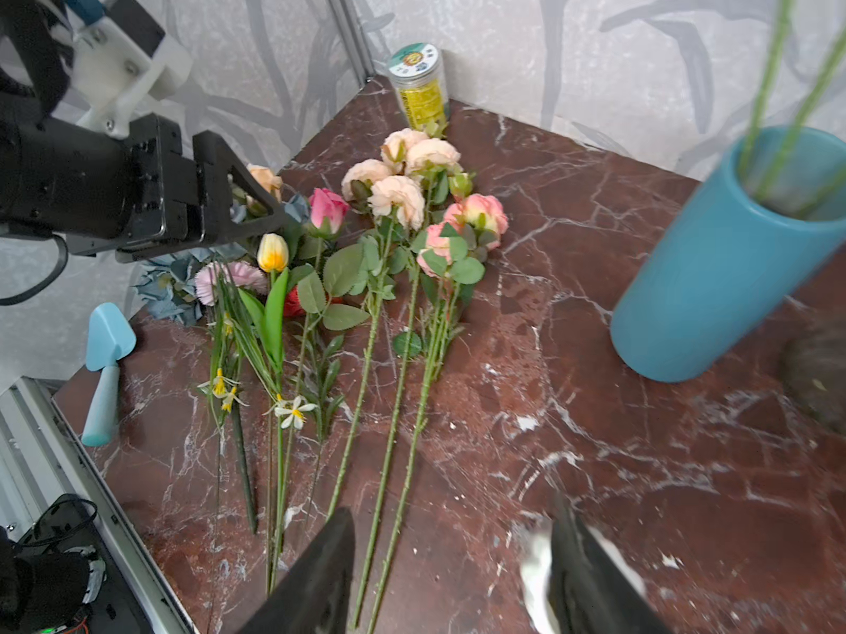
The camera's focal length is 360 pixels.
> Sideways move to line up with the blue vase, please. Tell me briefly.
Should be 0.167 m right.
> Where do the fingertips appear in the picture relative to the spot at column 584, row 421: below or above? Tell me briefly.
In the picture, the fingertips are below the spot at column 584, row 421.
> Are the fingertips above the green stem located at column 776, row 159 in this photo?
No.
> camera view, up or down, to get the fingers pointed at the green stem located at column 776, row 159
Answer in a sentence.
Camera frame says up.
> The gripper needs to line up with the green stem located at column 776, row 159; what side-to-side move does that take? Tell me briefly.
Roughly 0.181 m right.
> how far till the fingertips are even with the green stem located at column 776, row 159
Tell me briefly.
About 0.154 m.
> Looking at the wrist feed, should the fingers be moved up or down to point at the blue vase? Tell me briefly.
Up, in the camera frame.
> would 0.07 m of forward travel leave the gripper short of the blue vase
yes
